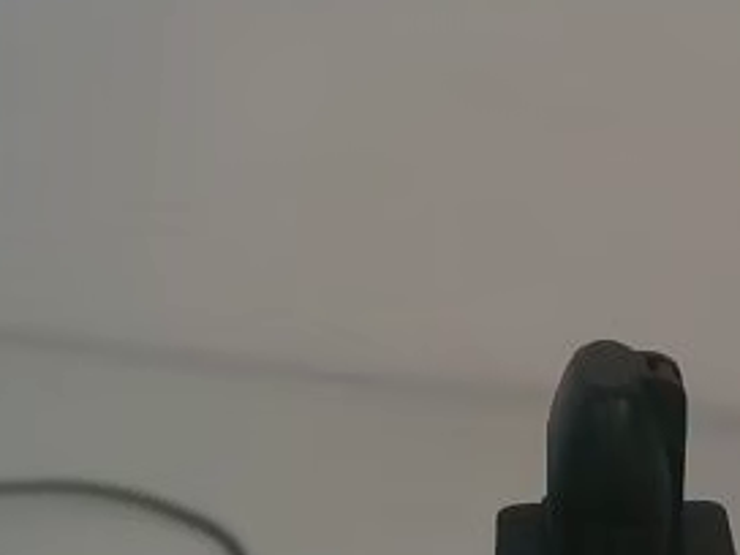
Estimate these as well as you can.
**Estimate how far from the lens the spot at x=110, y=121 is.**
58.5 centimetres.

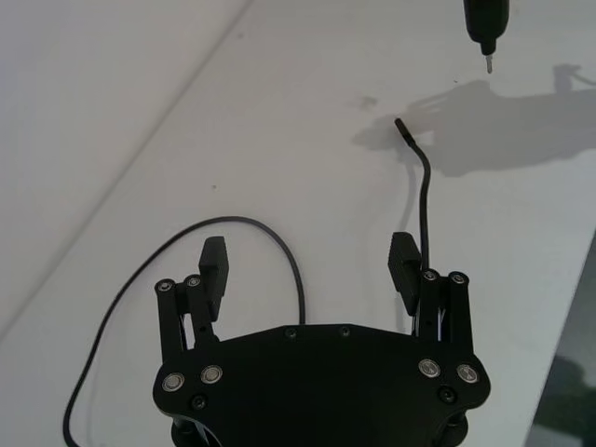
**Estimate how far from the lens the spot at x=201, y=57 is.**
56.9 centimetres.

